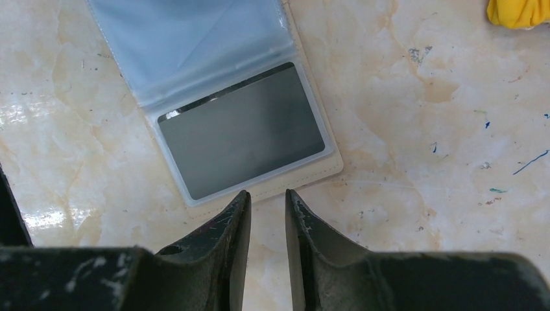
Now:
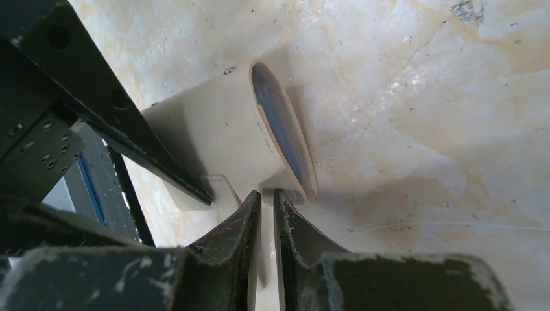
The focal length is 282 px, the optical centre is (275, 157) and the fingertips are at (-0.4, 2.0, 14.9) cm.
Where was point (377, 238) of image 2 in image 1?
[323, 192]
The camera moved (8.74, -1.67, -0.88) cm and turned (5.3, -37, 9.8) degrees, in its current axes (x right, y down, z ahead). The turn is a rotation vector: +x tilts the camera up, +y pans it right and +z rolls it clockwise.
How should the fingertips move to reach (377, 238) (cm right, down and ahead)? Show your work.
Same point in image 1: (323, 192)
Lens distortion: small
Without the rotation = (323, 192) rotated by (-5.3, 37, -9.8) degrees = (589, 208)
Shift in x = 589 − 377 = 212 px
Pixels from centre = 589 − 275 = 314 px
Depth = (focal length × move right − pixels from centre × move ahead) ÷ shift = (282 × 8.74 − 314 × (-0.88)) ÷ 212 = (2464.68 − (-276.32)) ÷ 212 = 2741 ÷ 212 = 12.9 cm
Right of the camera = (x − centre x) × depth ÷ focal length = (377 − 275) × 12.9 ÷ 282 = 4.7 cm
Down from the camera = (y − centre y) × depth ÷ focal length = (238 − 157) × 12.9 ÷ 282 = 3.7 cm
From the fingertips = (right, down, depth) − fingertips = (4.7, 3.7, 12.9) − (-0.4, 2.0, 14.9) = (5.1, 1.7, -2.0) cm
Between the fingers? no
